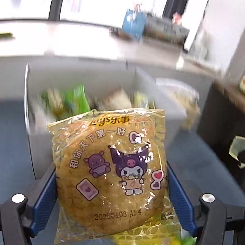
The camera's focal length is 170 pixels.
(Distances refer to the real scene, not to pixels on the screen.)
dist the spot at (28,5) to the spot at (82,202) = 38.6 in
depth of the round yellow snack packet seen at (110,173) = 4.1 in
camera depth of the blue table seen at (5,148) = 11.1 in
